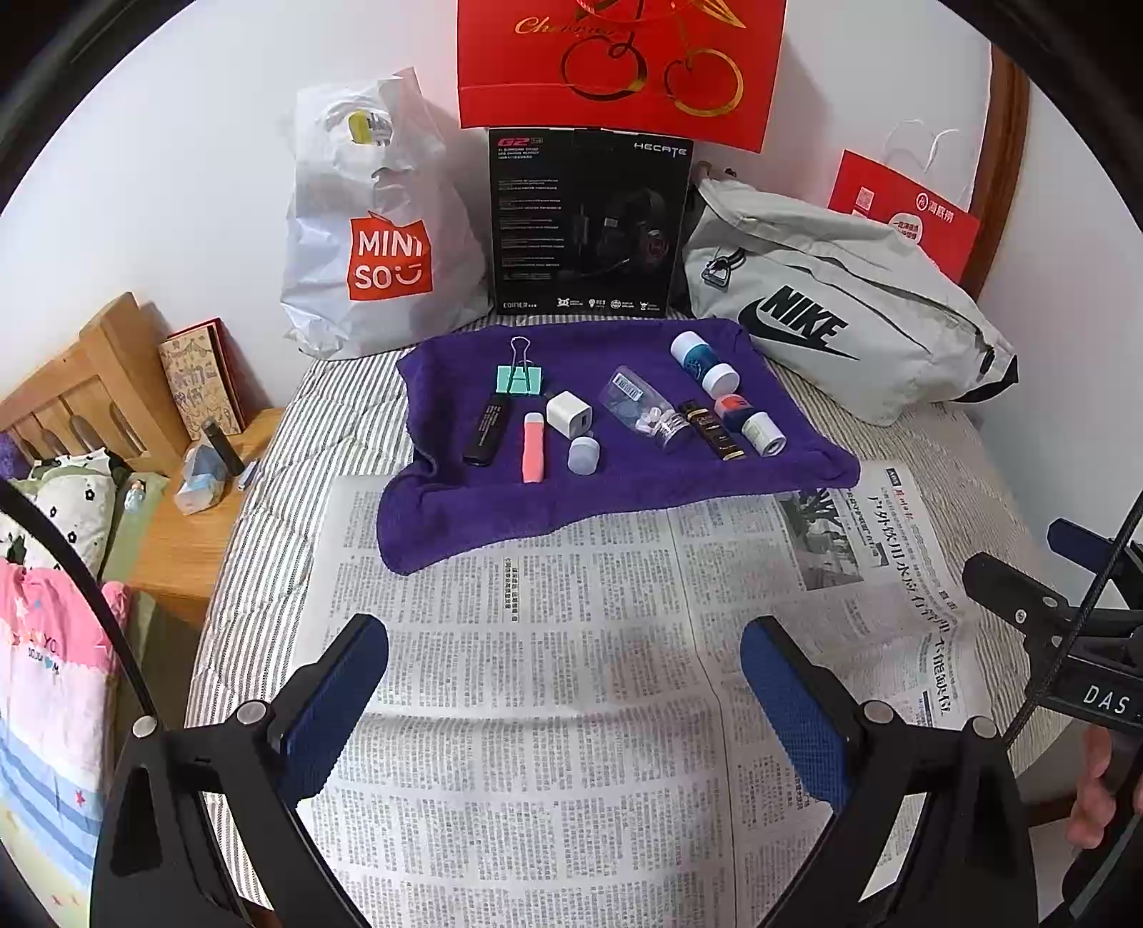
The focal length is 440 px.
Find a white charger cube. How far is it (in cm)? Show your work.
Position in the image: (569, 414)
Endpoints: (549, 400), (588, 429)
Apparent size = sqrt((588 - 549)^2 + (429 - 400)^2) = 49 px
Physical size ≈ 4.2 cm
Depth = focal length * physical size / apparent size = 440 * 4.2 / 49 = 37.7 cm
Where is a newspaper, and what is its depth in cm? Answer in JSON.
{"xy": [565, 749], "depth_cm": 21.6}
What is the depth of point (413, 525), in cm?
28.2
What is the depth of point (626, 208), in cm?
39.4
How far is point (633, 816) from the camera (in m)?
0.191
